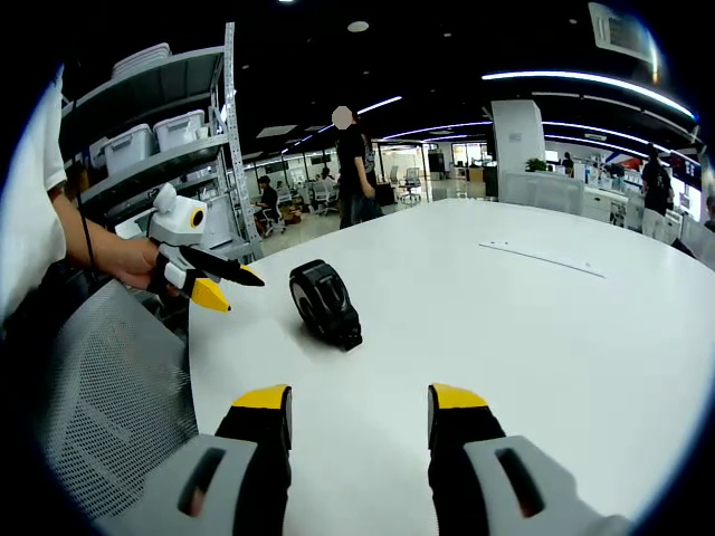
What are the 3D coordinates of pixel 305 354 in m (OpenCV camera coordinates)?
(-0.063, 0.088, 0.252)

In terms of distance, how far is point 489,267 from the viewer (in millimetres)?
370

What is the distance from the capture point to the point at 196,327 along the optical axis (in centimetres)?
33.3

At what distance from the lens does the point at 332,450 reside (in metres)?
0.143

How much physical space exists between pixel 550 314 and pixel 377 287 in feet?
0.851

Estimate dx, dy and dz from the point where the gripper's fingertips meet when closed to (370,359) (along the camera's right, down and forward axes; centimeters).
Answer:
(0.5, 2.2, 10.6)

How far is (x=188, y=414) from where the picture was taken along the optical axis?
0.185m

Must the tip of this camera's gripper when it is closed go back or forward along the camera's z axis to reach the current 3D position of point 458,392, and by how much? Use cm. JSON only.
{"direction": "back", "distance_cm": 3.8}

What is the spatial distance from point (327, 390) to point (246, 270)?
22.2 centimetres

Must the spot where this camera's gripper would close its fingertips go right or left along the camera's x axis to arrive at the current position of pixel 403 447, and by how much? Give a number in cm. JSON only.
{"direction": "right", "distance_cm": 2.7}

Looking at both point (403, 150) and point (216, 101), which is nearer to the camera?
point (216, 101)

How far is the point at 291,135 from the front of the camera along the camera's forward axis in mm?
4865

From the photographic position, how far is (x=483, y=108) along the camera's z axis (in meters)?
3.828

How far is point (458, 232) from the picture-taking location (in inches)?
22.13

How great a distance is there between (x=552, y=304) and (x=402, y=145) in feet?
18.857

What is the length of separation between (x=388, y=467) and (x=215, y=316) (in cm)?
37.0

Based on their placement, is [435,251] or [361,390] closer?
[361,390]

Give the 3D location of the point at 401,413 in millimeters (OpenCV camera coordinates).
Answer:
(32, 111, 167)

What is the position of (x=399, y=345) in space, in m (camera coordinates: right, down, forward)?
(0.040, 0.074, 0.244)

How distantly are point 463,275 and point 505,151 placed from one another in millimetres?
5021

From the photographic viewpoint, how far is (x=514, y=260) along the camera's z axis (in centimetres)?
37.6

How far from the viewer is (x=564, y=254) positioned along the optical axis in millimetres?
362

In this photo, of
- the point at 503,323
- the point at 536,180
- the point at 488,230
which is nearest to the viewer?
the point at 503,323

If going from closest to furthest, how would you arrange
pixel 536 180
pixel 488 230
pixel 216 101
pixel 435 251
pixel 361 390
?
pixel 361 390
pixel 435 251
pixel 488 230
pixel 536 180
pixel 216 101

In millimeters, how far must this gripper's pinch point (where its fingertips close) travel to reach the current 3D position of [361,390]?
82

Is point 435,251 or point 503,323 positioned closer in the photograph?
point 503,323

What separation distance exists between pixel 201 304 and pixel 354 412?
19.0 cm
